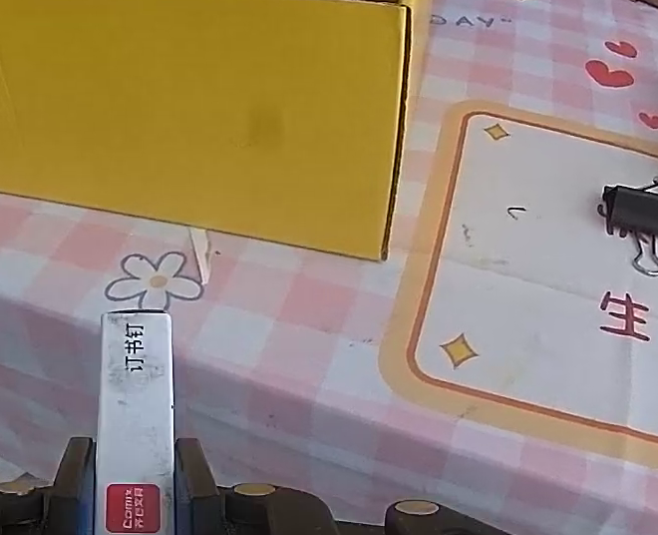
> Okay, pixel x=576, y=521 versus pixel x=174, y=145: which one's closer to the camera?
Pixel x=576, y=521.
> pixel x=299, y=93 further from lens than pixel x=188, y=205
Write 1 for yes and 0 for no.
0
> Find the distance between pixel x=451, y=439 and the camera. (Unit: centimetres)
26.7 centimetres.
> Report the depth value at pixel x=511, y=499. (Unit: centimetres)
26.7 centimetres.
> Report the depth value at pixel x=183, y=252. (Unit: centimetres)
32.4 centimetres.
